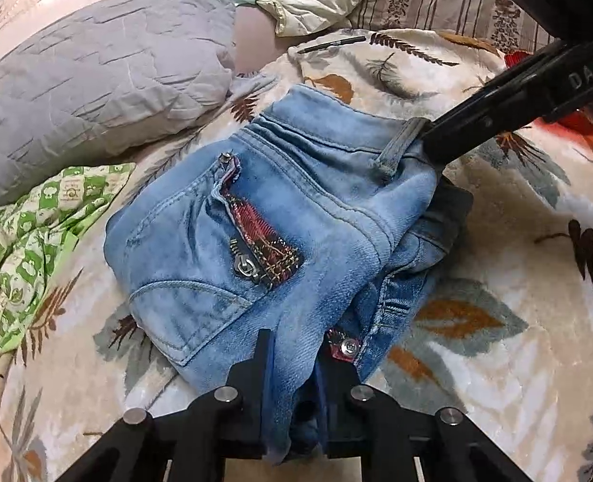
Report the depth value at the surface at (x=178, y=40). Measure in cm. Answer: That's 36.2 cm.
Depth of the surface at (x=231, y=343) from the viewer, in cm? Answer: Somewhere near 12.5 cm.
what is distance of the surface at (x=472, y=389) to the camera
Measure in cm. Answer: It's 12.3 cm away.
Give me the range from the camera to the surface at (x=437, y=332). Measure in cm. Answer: About 15.1 cm.
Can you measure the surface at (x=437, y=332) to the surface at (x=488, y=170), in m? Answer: Just about 0.153 m.
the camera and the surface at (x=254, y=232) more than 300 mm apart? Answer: nope
